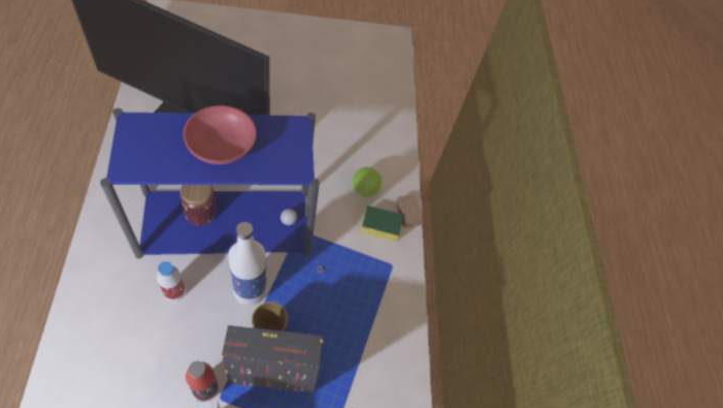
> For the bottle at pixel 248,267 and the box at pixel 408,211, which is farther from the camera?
Farther: the box
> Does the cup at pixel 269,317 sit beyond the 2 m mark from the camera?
nope
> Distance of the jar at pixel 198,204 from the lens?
It's about 1.30 m away.
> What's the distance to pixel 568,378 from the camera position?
Estimated at 1.21 m.
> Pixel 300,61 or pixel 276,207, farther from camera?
That's pixel 300,61.
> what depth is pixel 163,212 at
Its depth is about 1.39 m.
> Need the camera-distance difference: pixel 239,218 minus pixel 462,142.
-0.77 m.
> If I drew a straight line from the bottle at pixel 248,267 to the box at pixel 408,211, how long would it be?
I'd say 0.49 m.
